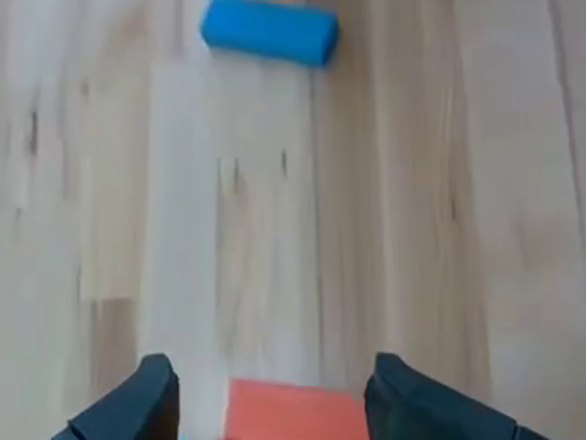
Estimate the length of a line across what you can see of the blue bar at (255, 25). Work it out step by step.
Real size: about 7.9 cm
Endpoints: (202, 15), (336, 42)
Size in the image = sqrt((336 - 202)^2 + (42 - 15)^2) = 137 px
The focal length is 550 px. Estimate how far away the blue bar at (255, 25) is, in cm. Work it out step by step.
Depth = focal length * real size / size in the image = 550 * 7.9 / 137 = 31.7 cm
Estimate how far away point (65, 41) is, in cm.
36.0
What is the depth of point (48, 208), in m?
0.33
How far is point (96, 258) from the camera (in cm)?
31.7
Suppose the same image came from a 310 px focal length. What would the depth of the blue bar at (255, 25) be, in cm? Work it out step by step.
Depth = focal length * real size / size in the image = 310 * 7.9 / 137 = 17.9 cm
